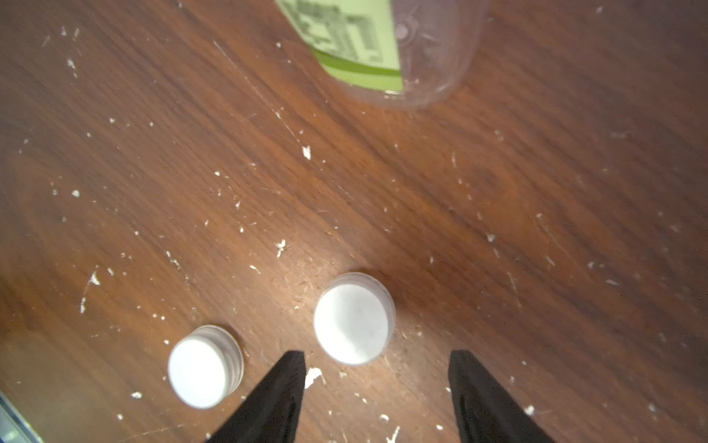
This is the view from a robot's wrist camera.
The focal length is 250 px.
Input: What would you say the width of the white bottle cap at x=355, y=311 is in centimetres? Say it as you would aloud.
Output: four centimetres
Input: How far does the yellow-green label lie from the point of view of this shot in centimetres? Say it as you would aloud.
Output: seven centimetres
